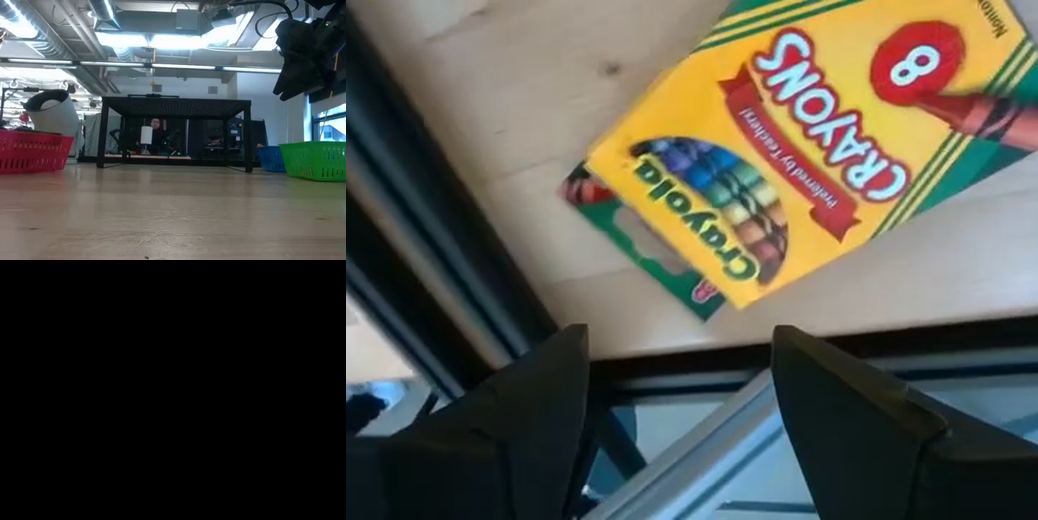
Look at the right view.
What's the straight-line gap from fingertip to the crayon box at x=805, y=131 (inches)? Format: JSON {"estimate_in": 2.6}
